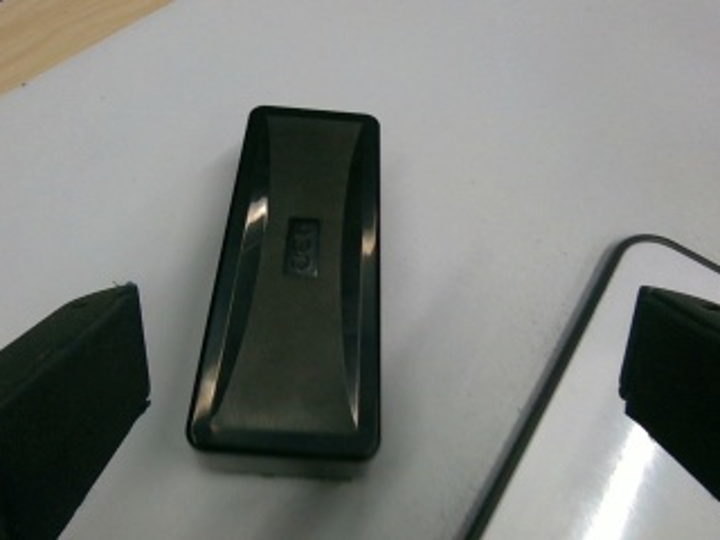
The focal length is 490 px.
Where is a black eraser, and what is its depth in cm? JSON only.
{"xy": [284, 401], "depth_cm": 12.8}
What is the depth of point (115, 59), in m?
0.23
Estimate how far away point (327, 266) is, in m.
0.15
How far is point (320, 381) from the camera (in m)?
0.13
